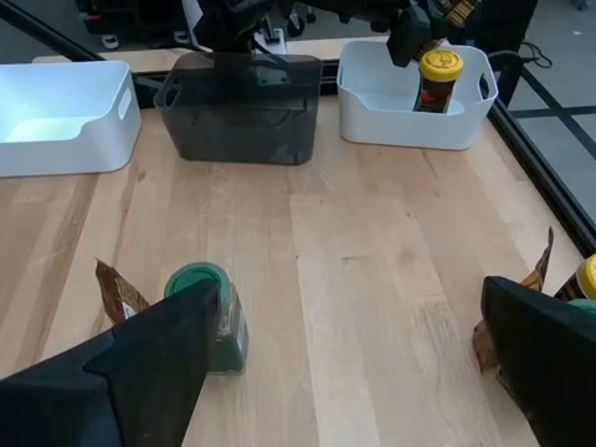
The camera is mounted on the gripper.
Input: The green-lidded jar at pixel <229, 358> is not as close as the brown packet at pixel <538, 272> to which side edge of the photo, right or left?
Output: right
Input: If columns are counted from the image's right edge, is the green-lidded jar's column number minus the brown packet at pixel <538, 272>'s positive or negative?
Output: positive
